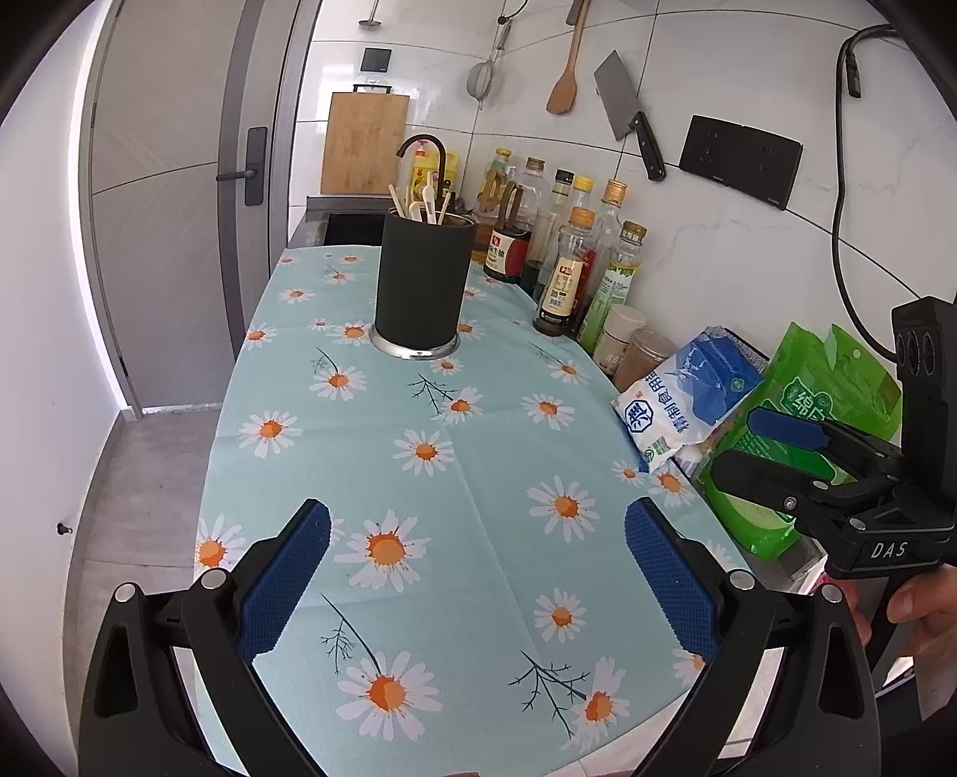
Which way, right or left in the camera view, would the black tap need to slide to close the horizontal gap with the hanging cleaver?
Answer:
Right.
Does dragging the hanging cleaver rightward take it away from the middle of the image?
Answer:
Yes.
